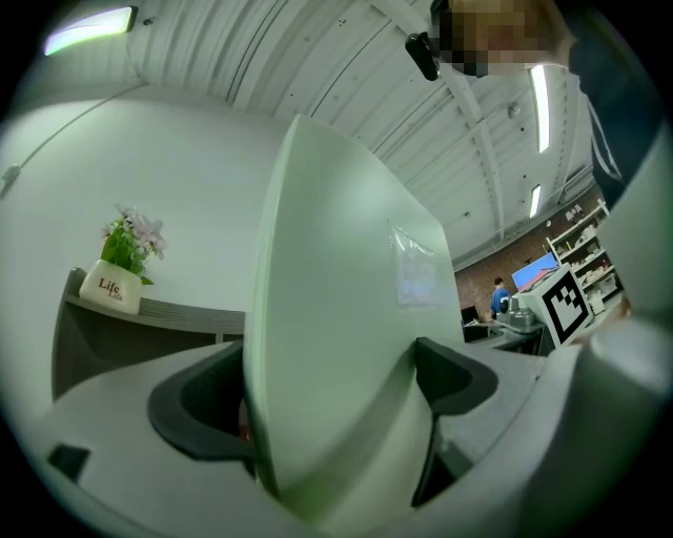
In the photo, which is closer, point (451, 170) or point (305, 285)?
point (305, 285)

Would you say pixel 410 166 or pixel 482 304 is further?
pixel 482 304

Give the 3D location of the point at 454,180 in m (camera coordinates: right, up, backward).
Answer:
(1.808, 1.339, -1.925)

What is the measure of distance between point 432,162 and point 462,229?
232.1 cm

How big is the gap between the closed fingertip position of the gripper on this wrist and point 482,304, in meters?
6.20

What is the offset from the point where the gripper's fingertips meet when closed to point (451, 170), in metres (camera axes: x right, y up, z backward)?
(1.640, 1.444, -1.669)

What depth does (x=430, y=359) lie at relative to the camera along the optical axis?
0.09 m

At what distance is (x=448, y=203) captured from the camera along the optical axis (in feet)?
7.81

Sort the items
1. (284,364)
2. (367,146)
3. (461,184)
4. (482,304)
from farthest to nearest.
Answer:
(482,304), (461,184), (367,146), (284,364)

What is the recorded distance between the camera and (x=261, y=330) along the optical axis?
0.07 meters

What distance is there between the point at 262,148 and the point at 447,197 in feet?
9.15

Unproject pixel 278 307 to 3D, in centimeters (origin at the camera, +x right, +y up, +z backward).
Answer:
(-2.8, -2.0, -7.3)

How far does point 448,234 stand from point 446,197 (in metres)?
1.39

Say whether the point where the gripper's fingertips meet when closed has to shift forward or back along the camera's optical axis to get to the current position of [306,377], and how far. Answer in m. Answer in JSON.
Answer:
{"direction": "back", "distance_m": 0.038}

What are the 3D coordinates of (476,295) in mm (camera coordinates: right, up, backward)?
(4652, -956, -4231)

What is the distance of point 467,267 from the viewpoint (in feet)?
15.73

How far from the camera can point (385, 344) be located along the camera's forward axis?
100mm

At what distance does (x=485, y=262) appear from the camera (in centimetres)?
429.1

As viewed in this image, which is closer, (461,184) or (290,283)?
(290,283)

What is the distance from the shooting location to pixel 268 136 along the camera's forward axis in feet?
2.85

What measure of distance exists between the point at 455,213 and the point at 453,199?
49.5 centimetres

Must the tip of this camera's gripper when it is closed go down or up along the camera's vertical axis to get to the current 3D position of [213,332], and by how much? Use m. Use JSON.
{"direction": "down", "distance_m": 0.055}

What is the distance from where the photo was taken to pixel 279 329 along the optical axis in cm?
7.1

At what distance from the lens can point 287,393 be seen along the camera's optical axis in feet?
0.21

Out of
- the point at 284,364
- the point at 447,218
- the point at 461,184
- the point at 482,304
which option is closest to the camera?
the point at 284,364

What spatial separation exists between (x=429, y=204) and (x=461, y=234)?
1832 mm

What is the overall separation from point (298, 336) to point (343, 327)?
1.07 inches
